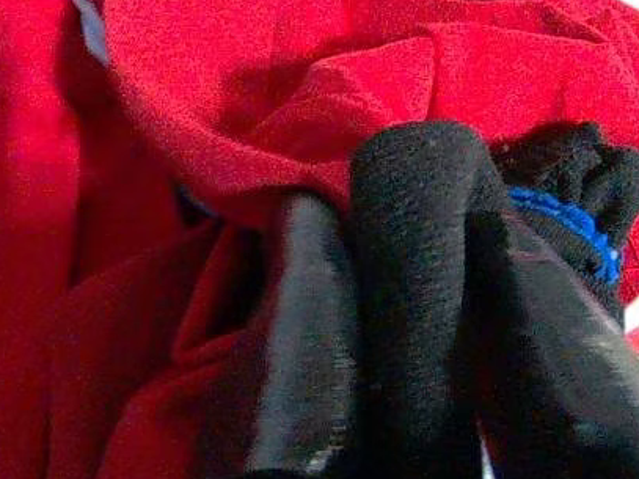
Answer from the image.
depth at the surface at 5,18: 6 in
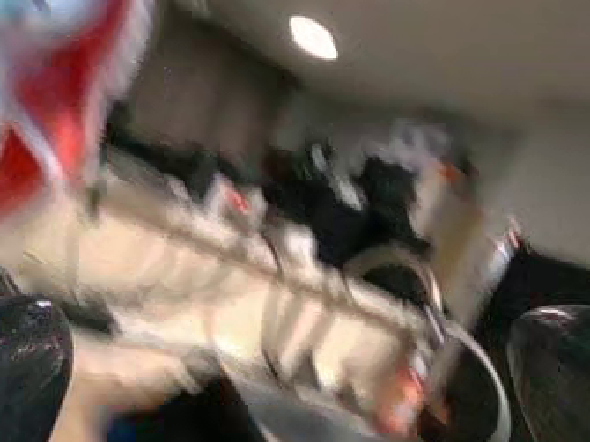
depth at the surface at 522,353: 4 in
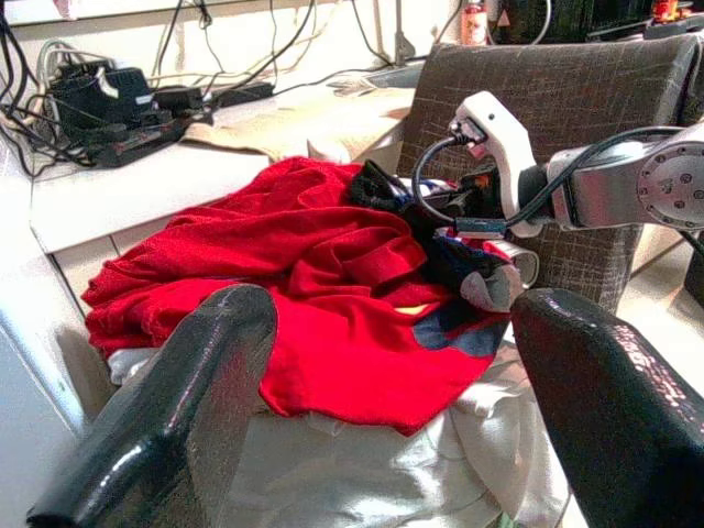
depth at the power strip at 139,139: 26 in
